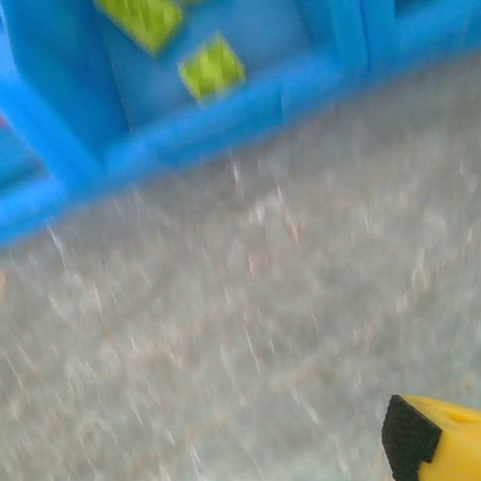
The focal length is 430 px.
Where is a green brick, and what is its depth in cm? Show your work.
Pixel: (215, 69)
Opposite edges: (188, 87), (235, 55)
Apparent size = √((235 - 188)² + (87 - 55)²) = 57 px
Actual size ≈ 3.3 cm
Depth = focal length · actual size / apparent size = 430 · 3.3 / 57 = 24.9 cm
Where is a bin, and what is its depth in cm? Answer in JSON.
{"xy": [410, 26], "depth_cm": 18.6}
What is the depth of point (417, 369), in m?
0.226
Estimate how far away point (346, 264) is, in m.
0.242
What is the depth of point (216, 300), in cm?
26.5
